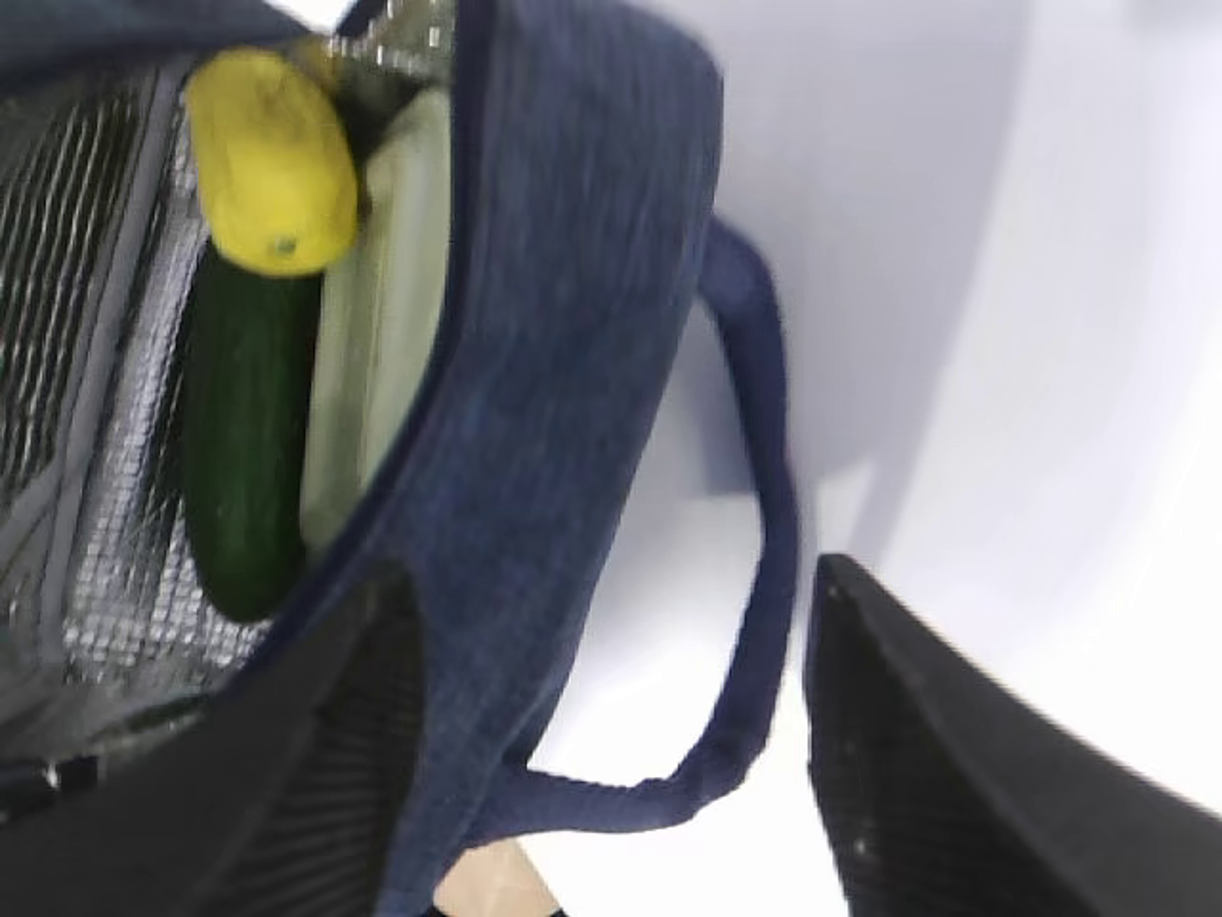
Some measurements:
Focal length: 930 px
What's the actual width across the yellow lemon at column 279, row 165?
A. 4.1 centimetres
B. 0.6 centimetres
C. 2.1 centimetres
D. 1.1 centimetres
A.
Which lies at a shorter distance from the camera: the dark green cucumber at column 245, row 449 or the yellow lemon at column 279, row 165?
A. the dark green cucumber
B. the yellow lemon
B.
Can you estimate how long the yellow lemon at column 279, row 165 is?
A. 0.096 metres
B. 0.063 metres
B.
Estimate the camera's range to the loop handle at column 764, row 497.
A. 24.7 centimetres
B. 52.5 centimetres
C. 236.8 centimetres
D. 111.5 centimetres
A.
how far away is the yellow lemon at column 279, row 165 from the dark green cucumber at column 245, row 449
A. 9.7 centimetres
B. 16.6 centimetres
A.
